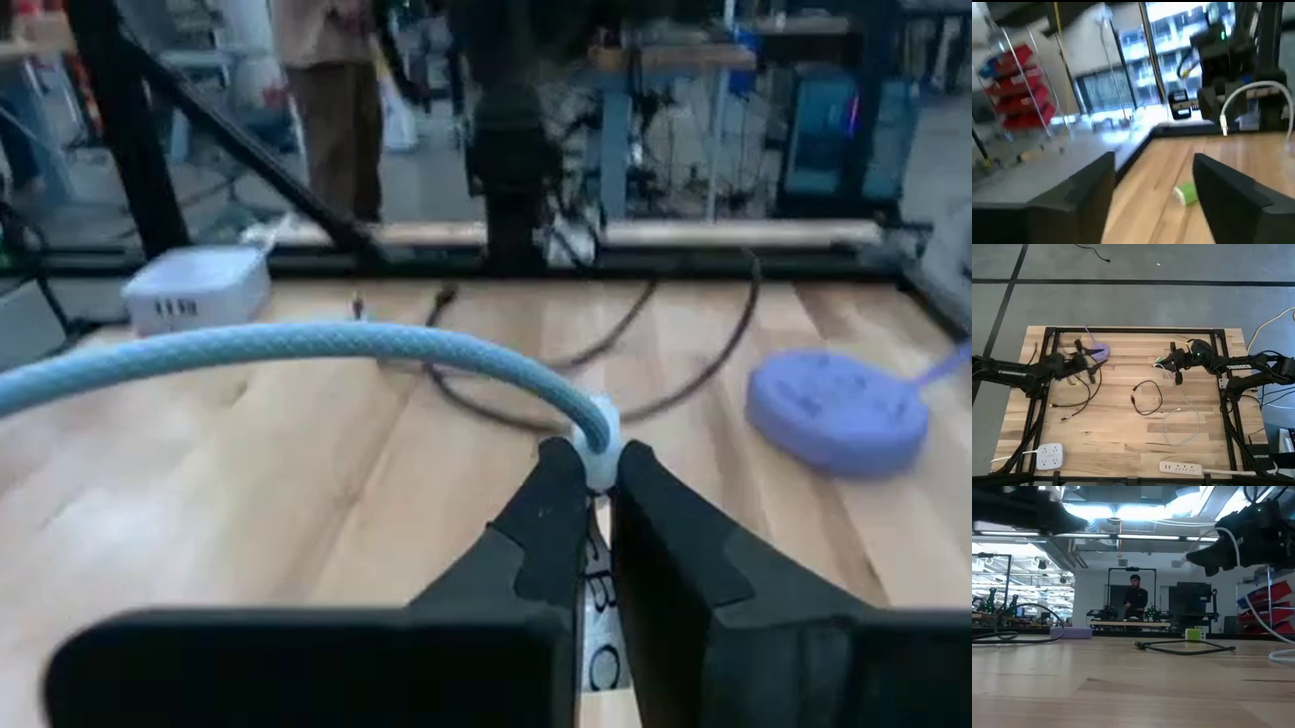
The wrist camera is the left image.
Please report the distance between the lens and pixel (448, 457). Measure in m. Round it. 0.41 m.
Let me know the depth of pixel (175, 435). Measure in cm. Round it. 46 cm.
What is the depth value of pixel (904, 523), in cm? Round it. 33 cm.
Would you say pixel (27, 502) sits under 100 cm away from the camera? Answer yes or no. Yes.
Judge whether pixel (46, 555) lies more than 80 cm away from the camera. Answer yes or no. No.
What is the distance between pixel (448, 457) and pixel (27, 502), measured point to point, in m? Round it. 0.25 m.
